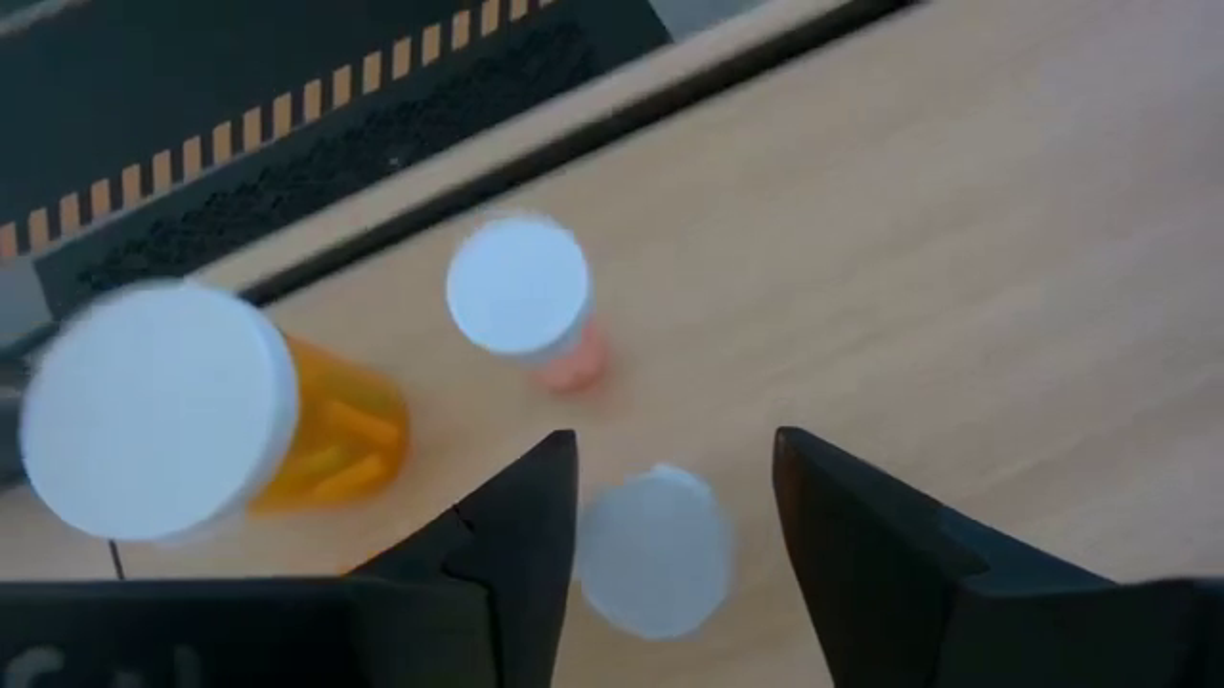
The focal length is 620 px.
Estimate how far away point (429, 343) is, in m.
0.172
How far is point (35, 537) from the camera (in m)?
0.205
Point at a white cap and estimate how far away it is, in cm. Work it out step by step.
Position in the image: (159, 408)
Endpoints: (27, 469), (288, 350)
Size in the image = √((288 − 27)² + (469 − 350)²) = 287 px
Actual size ≈ 4.5 cm
Distance from the camera = focal length × actual size ÷ size in the image = 620 × 4.5 ÷ 287 = 9.7 cm
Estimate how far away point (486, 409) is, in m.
0.168
